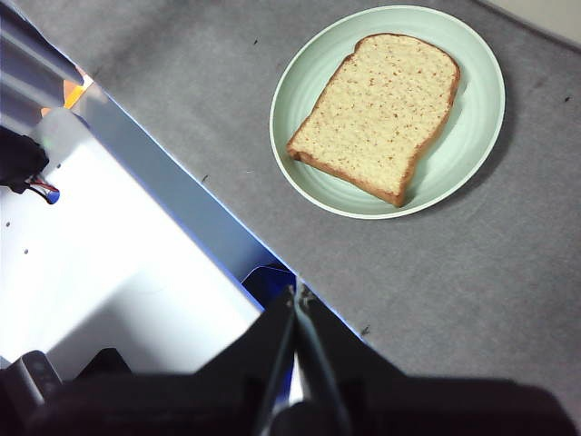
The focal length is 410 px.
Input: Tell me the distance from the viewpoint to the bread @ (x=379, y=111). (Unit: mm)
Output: Looks like 361 millimetres.
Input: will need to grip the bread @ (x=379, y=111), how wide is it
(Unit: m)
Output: Around 0.112 metres, I'd say.
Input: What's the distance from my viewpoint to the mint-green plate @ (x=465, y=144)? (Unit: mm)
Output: Approximately 345 millimetres.
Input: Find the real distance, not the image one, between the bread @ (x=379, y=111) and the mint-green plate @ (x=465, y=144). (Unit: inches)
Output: My estimate is 3.0 inches.
